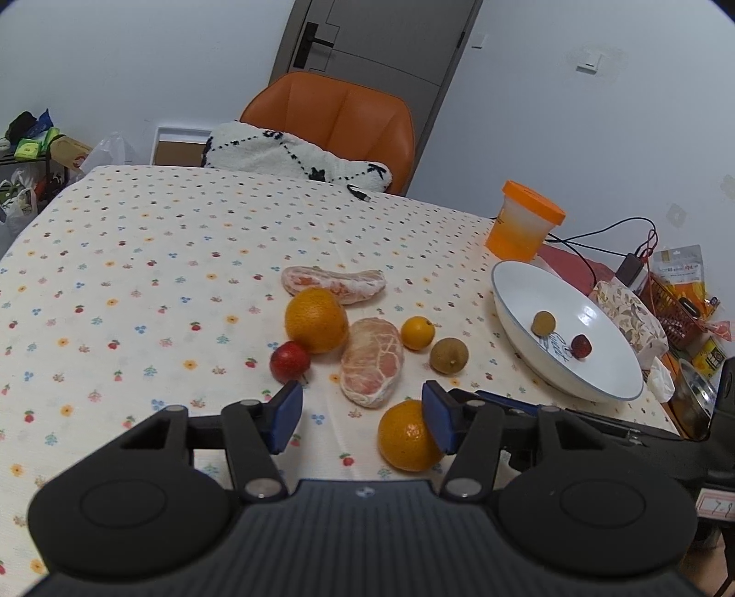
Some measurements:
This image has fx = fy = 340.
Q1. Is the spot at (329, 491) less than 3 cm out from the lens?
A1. No

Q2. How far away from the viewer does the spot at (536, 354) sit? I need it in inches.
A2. The spot at (536, 354) sits about 9.7 in away.

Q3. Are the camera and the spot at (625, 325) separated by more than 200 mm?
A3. Yes

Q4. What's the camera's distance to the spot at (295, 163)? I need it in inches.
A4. Close to 29.5 in.

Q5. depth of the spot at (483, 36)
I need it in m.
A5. Its depth is about 1.222 m.

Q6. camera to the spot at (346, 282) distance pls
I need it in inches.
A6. Estimated at 9.9 in.

